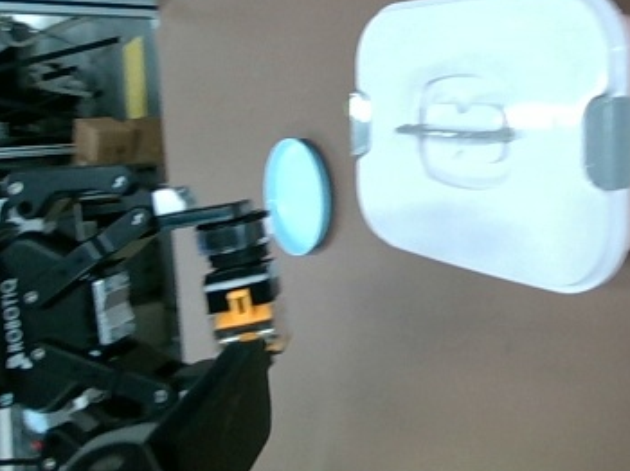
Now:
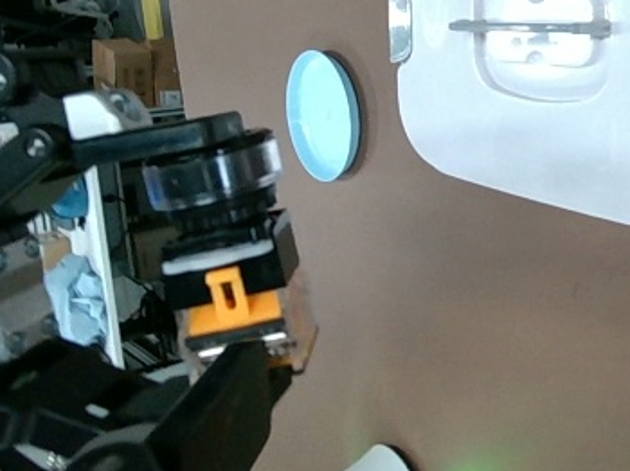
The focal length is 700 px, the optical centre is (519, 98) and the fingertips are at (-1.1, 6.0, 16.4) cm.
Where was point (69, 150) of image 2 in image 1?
[155, 221]
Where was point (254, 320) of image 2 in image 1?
[255, 320]
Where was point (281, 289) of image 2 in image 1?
[271, 302]
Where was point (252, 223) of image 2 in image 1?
[255, 264]
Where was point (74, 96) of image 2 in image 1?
[159, 189]
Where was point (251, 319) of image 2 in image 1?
[253, 319]
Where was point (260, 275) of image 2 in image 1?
[259, 294]
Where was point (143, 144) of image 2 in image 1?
[196, 218]
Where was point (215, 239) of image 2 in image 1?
[234, 272]
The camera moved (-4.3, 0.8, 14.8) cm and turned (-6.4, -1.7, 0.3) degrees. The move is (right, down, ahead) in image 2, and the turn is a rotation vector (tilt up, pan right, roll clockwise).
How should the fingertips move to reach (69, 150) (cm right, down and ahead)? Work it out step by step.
Same point in image 1: (155, 221)
Lens distortion: small
Corrected for the turn = (155, 221) rotated by (6.4, 1.7, -0.3) degrees = (186, 142)
Parallax in x = 186 - 69 = 117 px
Pixels from centre = 186 - 519 = -333 px
Depth = (focal length × move right - pixels from centre × move ahead) / parallax = (700 × (-4.3) - (-333) × 14.8) / 117 = (-3010 - (-4928.4)) / 117 = 1918.4 / 117 = 16.4 cm
Right of the camera ≈ -10.7 cm
Down from the camera ≈ 1.2 cm
Offset = (right, down, depth) - fingertips = (-10.7, 1.2, 16.4) - (-1.1, 6.0, 16.4) = (-9.6, -4.8, 0.0) cm
Between the fingers? no
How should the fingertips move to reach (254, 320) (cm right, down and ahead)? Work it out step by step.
Same point in image 1: (255, 320)
Lens distortion: small
Corrected for the turn = (255, 320) rotated by (6.4, 1.7, -0.3) degrees = (286, 236)
Parallax in y = 236 - 320 = -84 px
Pixels from centre = 236 - 98 = 138 px
Depth = (focal length × move down - pixels from centre × move ahead) / parallax = (700 × 0.8 - 138 × 14.8) / (-84) = (560 - 2042.4) / (-84) = -1482.4 / (-84) = 17.6 cm
Right of the camera = (x - centre x) × depth / focal length = (254 - 519) × 17.6 / 700 = -6.7 cm
Down from the camera = (y - centre y) × depth / focal length = (320 - 98) × 17.6 / 700 = 5.6 cm
Offset = (right, down, depth) - fingertips = (-6.7, 5.6, 17.6) - (-1.1, 6.0, 16.4) = (-5.6, -0.4, 1.2) cm
Between the fingers? no
